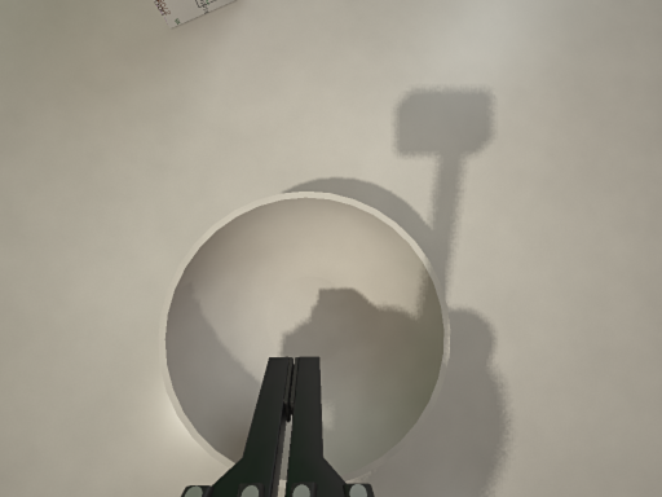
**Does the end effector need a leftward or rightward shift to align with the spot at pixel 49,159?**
left

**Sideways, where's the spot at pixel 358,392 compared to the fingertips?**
right 3.0 centimetres

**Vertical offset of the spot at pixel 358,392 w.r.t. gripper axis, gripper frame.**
down 4.9 centimetres

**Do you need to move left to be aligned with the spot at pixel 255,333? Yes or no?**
yes

